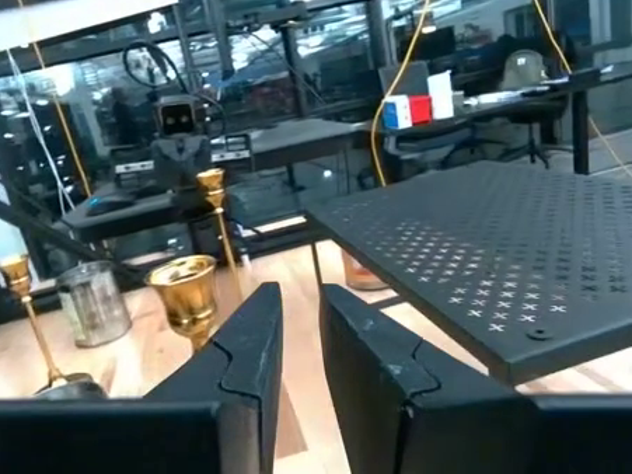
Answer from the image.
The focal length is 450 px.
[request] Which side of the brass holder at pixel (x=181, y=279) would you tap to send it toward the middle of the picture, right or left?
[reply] Left.
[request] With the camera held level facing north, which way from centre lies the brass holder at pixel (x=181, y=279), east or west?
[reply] West.
